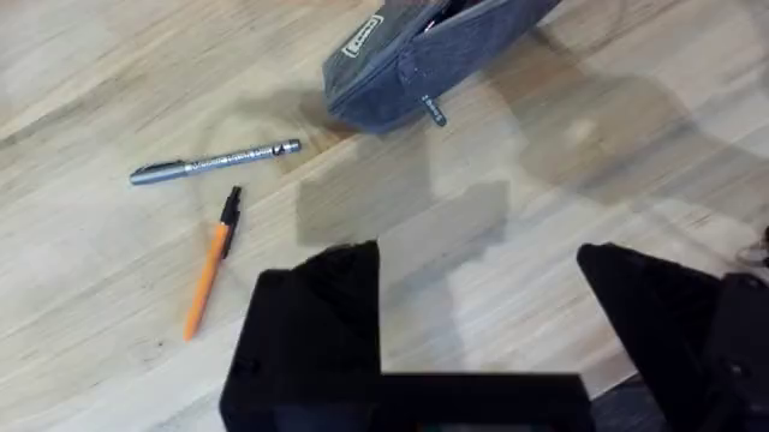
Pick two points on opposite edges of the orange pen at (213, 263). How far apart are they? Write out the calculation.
Physical size: about 14.4 cm
Edges: (187, 339), (240, 188)
Size in the image = sqrt((240 - 187)^2 + (339 - 188)^2) = 160 px
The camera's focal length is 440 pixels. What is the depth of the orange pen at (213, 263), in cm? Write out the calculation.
Distance = focal length * physical size / size in the image = 440 * 14.4 / 160 = 39.6 cm
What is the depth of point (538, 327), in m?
0.44
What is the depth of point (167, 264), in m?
0.39
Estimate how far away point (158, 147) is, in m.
0.37
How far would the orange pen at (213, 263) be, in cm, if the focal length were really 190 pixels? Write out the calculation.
Distance = focal length * physical size / size in the image = 190 * 14.4 / 160 = 17.1 cm
